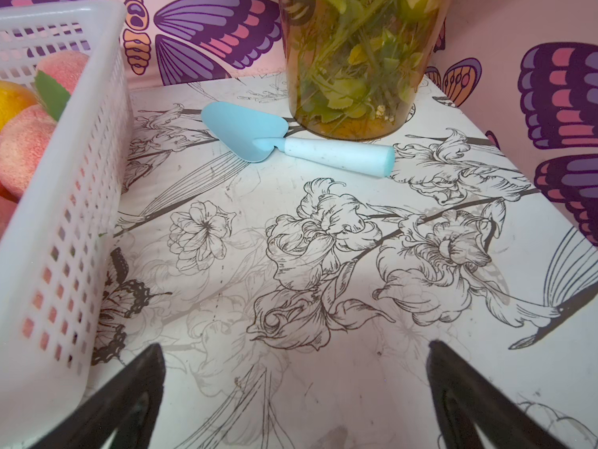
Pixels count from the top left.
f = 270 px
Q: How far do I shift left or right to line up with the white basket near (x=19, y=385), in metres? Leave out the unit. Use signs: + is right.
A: -0.100
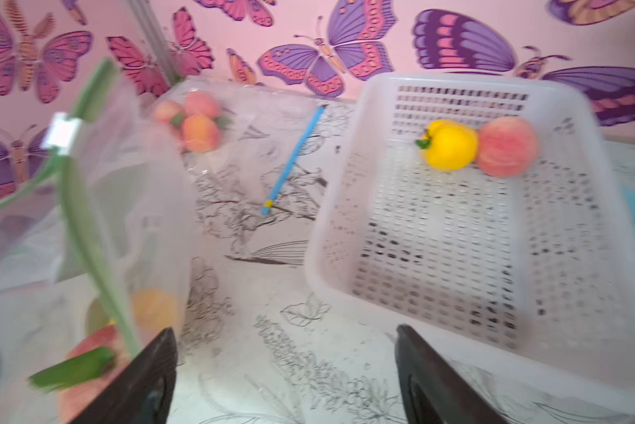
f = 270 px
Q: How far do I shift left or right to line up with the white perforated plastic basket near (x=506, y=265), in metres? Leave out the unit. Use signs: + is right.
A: 0.269
